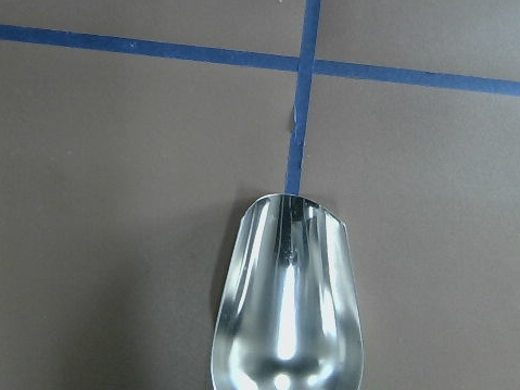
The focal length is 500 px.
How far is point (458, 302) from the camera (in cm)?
36.1
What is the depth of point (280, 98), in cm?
34.5
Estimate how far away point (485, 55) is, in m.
0.355
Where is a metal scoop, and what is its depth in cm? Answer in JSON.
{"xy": [288, 332], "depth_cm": 32.4}
